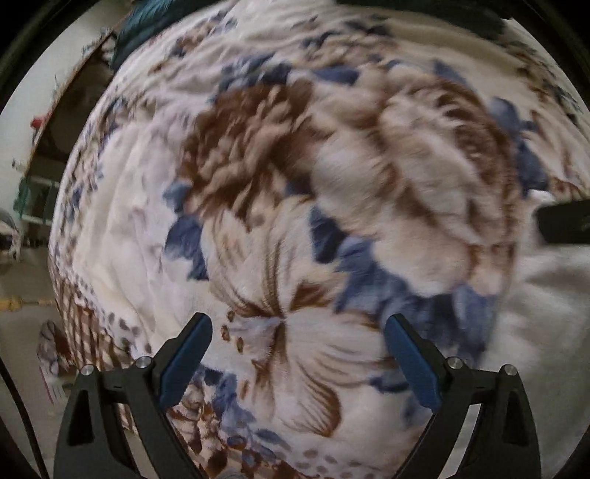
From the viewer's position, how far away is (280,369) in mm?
152

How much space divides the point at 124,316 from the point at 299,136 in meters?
0.261

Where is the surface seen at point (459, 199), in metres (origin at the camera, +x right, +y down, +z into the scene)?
(0.116, -0.035, 0.129)

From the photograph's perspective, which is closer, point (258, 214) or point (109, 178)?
point (258, 214)

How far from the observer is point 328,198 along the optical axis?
0.159 m

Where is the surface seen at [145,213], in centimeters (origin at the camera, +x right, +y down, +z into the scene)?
(-18.2, -4.1, 22.2)

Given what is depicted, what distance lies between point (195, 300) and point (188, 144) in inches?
6.75

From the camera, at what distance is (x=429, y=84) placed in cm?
14.3

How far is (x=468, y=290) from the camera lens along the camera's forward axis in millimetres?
120

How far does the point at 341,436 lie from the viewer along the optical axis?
0.420ft

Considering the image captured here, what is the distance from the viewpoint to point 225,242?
0.594 feet

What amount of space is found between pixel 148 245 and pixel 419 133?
0.285 metres

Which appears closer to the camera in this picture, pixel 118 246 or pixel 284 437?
pixel 284 437

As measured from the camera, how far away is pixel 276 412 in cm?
14.6

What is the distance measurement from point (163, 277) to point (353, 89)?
0.259m

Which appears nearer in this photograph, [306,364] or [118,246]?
[306,364]

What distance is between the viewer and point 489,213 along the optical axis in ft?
0.395

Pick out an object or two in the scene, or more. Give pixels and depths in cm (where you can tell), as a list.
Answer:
- white pants (545, 290)
- flowered blanket (257, 184): 18.0 cm
- floor (22, 279)
